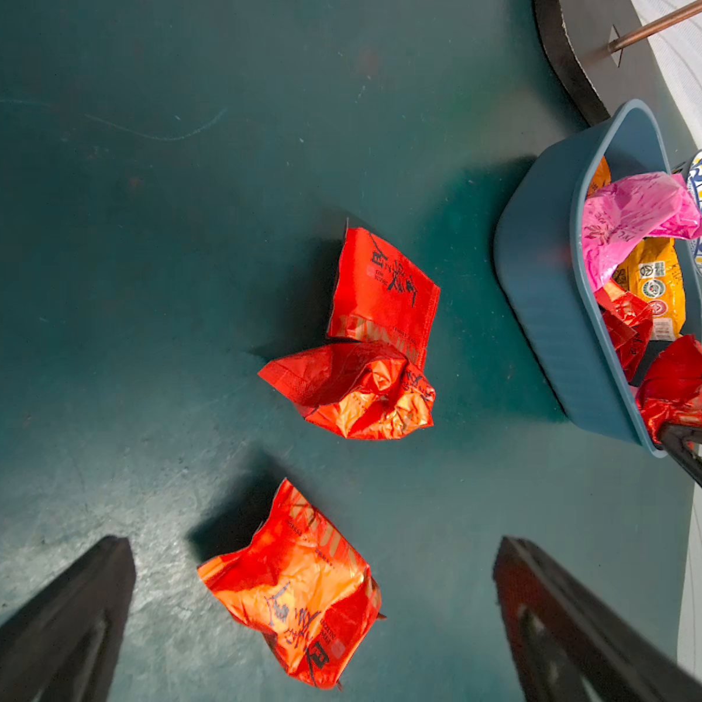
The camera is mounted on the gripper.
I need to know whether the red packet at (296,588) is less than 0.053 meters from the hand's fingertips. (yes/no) no
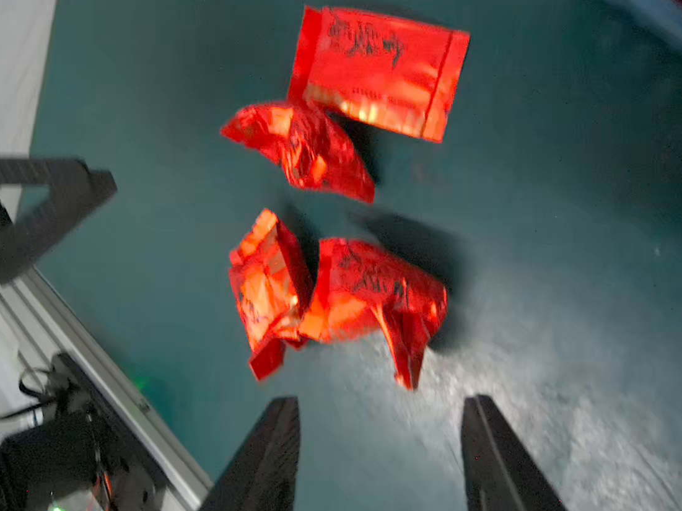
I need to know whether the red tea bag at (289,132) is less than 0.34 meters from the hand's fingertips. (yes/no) yes
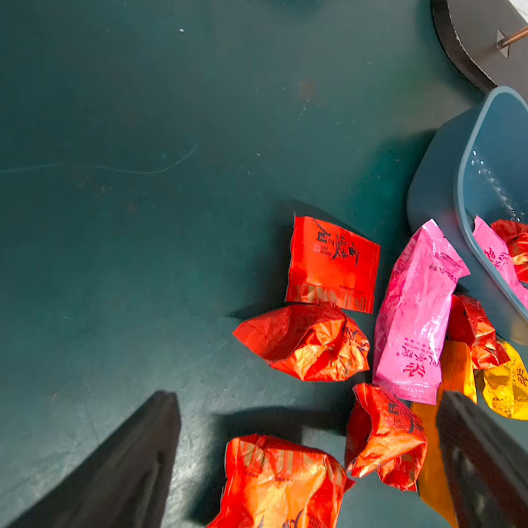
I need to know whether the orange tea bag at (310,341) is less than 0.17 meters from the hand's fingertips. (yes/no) yes
